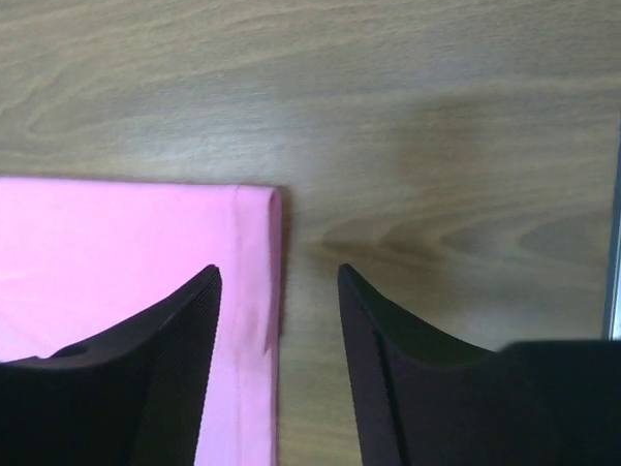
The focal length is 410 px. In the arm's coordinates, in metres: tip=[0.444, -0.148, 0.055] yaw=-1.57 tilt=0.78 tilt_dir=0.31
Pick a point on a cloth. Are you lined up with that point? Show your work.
Cloth: at (50, 246)
Where the gripper would land, going straight down: (304, 253)
Error right in the picture ≈ -0.150 m
Error up in the picture ≈ -0.005 m
Picture right, in the arm's axes = (cos(yaw), sin(yaw)) = (cos(-1.57), sin(-1.57)) = (0.001, -1.000)
Picture up, in the arm's axes = (-sin(yaw), cos(yaw)) = (1.000, 0.001)
Move = error right · picture right + error up · picture up = -0.150 · (0.001, -1.000) + (-0.005) · (1.000, 0.001) = (-0.005, 0.150) m
Goal = tip + move = (0.444, -0.148) + (-0.005, 0.150) = (0.439, 0.002) m
Length of the move = √((-0.005)² + 0.150²) = 0.150 m
Lined up (within 0.02 m)? 0.150 ≥ 0.02, so no
